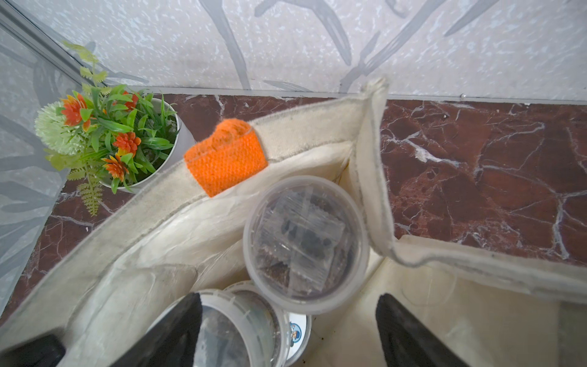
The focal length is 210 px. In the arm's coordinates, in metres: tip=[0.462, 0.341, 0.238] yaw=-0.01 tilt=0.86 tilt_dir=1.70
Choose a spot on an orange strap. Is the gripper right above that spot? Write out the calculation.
Orange strap: pixel (227, 157)
Going straight down, the gripper lands at: (290, 300)
Error right in the picture: about -0.029 m
Error up in the picture: about 0.063 m
Picture right, in the arm's axes = (cos(yaw), sin(yaw)) = (cos(-0.01), sin(-0.01)) = (1.000, -0.010)
Picture up, in the arm's axes = (-sin(yaw), cos(yaw)) = (0.010, 1.000)
Move = error right * picture right + error up * picture up = -0.029 * (1.000, -0.010) + 0.063 * (0.010, 1.000) = (-0.028, 0.063) m
New position = tip + move = (0.462, 0.341) + (-0.028, 0.063) = (0.434, 0.404) m
Distance to move = sqrt((-0.028)^2 + 0.063^2) = 0.069 m
Lined up (within 0.02 m)? 0.069 >= 0.02, so no
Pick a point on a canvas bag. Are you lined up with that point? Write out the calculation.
Canvas bag: pixel (166, 249)
Going straight down, the gripper lands at: (290, 300)
Error right in the picture: about -0.089 m
Error up in the picture: about 0.025 m
Picture right, in the arm's axes = (cos(yaw), sin(yaw)) = (cos(-0.01), sin(-0.01)) = (1.000, -0.010)
Picture up, in the arm's axes = (-sin(yaw), cos(yaw)) = (0.010, 1.000)
Move = error right * picture right + error up * picture up = -0.089 * (1.000, -0.010) + 0.025 * (0.010, 1.000) = (-0.089, 0.026) m
New position = tip + move = (0.462, 0.341) + (-0.089, 0.026) = (0.373, 0.367) m
Distance to move = sqrt((-0.089)^2 + 0.026^2) = 0.093 m
Lined up (within 0.02 m)? 0.093 >= 0.02, so no
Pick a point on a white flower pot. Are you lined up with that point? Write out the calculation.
White flower pot: pixel (184, 142)
Going straight down, the gripper lands at: (290, 300)
Error right in the picture: about -0.164 m
Error up in the picture: about 0.168 m
Picture right, in the arm's axes = (cos(yaw), sin(yaw)) = (cos(-0.01), sin(-0.01)) = (1.000, -0.010)
Picture up, in the arm's axes = (-sin(yaw), cos(yaw)) = (0.010, 1.000)
Move = error right * picture right + error up * picture up = -0.164 * (1.000, -0.010) + 0.168 * (0.010, 1.000) = (-0.162, 0.170) m
New position = tip + move = (0.462, 0.341) + (-0.162, 0.170) = (0.300, 0.511) m
Distance to move = sqrt((-0.162)^2 + 0.170^2) = 0.235 m
Lined up (within 0.02 m)? 0.235 >= 0.02, so no
